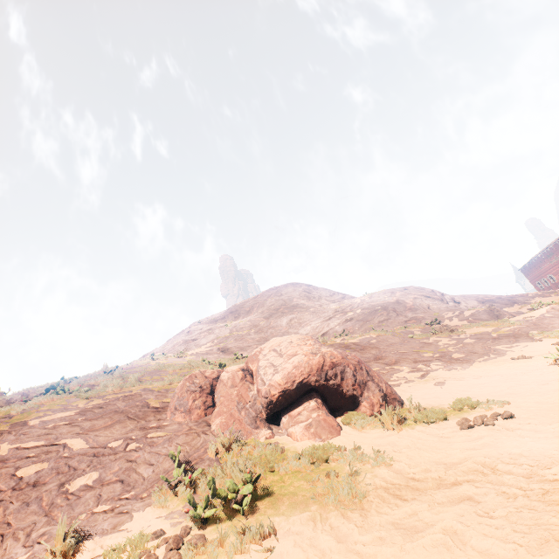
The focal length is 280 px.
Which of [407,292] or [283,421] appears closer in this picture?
[283,421]

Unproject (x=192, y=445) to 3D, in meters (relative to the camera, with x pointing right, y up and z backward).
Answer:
(-1.77, -3.39, -5.69)

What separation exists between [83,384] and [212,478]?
11.3 metres

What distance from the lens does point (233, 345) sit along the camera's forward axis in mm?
25781

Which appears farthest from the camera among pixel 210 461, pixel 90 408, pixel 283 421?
pixel 90 408

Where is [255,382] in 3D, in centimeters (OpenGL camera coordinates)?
(-63, -270, -736)

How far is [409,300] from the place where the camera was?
87.0 ft

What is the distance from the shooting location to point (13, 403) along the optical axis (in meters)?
9.47

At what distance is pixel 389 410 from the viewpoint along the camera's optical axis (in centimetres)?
557

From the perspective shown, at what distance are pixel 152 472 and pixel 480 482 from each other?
5.01m

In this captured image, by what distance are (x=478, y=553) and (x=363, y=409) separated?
427cm

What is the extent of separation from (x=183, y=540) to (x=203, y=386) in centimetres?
432

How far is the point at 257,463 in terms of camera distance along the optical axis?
4828mm

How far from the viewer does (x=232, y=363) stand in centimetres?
1326

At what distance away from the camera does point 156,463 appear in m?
5.18

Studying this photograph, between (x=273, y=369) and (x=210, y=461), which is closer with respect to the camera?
(x=210, y=461)

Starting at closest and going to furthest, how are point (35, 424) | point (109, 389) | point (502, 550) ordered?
point (502, 550)
point (35, 424)
point (109, 389)

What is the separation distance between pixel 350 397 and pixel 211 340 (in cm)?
2669

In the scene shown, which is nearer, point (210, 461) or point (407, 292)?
point (210, 461)

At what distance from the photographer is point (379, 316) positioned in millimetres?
24250

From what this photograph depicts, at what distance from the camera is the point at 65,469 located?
4996mm

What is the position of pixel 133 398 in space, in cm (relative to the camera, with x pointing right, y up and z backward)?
(-433, -353, -827)

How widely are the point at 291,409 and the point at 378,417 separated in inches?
73.5
